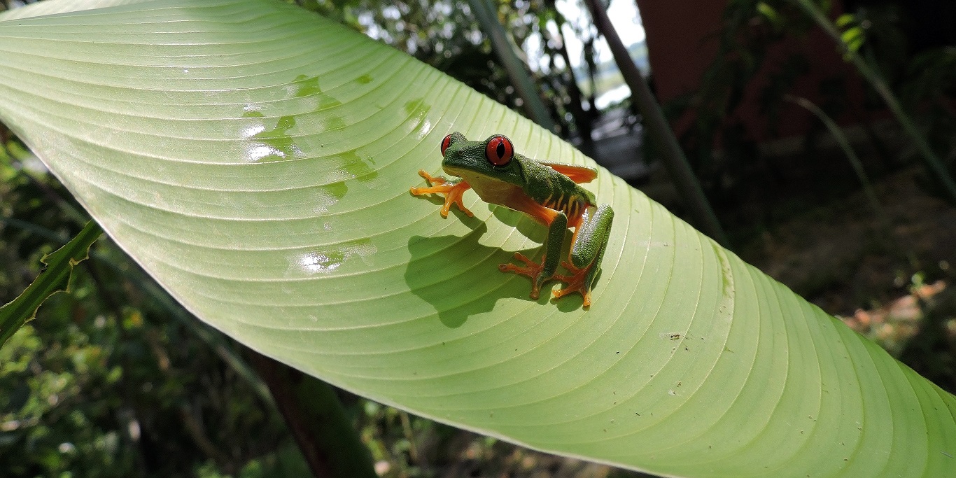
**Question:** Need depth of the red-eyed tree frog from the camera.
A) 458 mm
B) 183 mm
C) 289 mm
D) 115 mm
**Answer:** B)

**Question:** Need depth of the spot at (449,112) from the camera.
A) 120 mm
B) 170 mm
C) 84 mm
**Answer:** B)

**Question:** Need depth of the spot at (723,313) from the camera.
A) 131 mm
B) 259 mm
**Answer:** A)

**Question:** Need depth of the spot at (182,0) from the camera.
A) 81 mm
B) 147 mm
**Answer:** B)

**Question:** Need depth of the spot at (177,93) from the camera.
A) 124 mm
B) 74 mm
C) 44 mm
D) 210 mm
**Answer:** A)

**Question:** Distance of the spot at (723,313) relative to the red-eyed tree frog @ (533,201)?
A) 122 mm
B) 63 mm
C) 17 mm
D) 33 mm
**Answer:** B)

